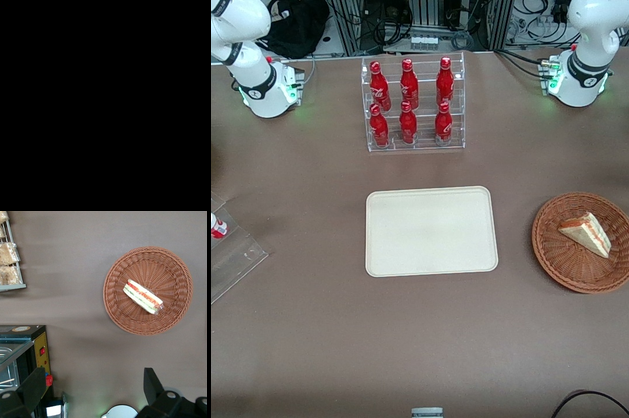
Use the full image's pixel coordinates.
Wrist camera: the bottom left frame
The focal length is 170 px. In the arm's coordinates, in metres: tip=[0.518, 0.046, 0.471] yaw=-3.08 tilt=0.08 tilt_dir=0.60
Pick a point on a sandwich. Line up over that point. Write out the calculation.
Sandwich: pixel (143, 296)
Spot straight below the gripper: (112, 306)
Gap right in the picture ≈ 0.100 m
Gap up in the picture ≈ 0.039 m
Picture right, in the arm's axes = (cos(yaw), sin(yaw)) = (cos(-3.08), sin(-3.08)) = (-0.998, -0.062)
Picture up, in the arm's axes = (-sin(yaw), cos(yaw)) = (0.062, -0.998)
Move = gap right × picture right + gap up × picture up = 0.100 × (-0.998, -0.062) + 0.039 × (0.062, -0.998) = (-0.097, -0.045) m
Target = tip + move = (0.518, 0.046) + (-0.097, -0.045) = (0.421, 0.001) m
Distance to move = √((-0.097)² + (-0.045)²) = 0.107 m
Lined up before the move (within 0.02 m)? 0.107 ≥ 0.02, so no
